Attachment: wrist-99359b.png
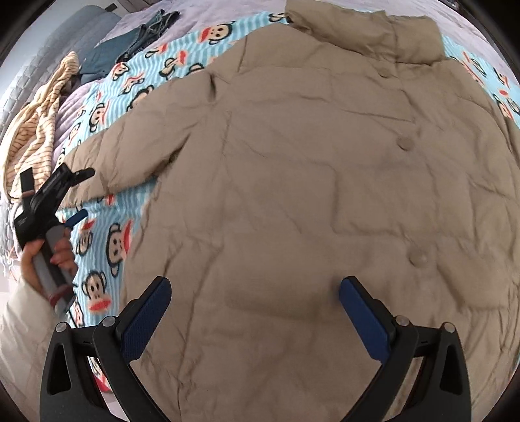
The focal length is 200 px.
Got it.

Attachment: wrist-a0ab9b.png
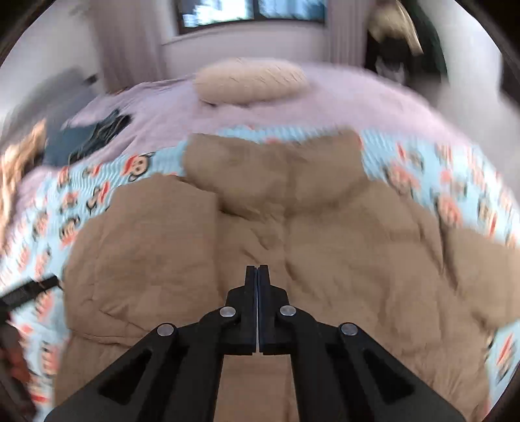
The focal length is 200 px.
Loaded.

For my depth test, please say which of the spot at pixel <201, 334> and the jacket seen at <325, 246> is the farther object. Looking at the spot at pixel <201, 334> and the jacket seen at <325, 246>, the one further back is the jacket seen at <325, 246>.
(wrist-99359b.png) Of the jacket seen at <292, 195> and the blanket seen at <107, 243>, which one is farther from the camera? Of the pair the blanket seen at <107, 243> and the jacket seen at <292, 195>, the one farther out is the blanket.
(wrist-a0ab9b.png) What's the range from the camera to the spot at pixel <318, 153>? In camera coordinates, the spot at pixel <318, 153> has a depth of 210 millimetres.
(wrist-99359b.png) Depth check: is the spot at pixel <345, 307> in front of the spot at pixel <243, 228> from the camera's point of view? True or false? True.
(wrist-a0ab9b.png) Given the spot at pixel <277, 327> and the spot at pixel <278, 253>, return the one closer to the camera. In the depth comparison of the spot at pixel <277, 327> and the spot at pixel <278, 253>, the closer one is the spot at pixel <277, 327>.
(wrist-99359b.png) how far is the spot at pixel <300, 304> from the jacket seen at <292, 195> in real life distance from the jacket seen at <292, 195> to the spot at pixel <300, 304> is roughly 81 millimetres
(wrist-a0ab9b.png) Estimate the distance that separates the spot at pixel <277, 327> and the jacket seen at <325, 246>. Taking depth into account, the spot at pixel <277, 327> and the jacket seen at <325, 246> are 132 millimetres apart.
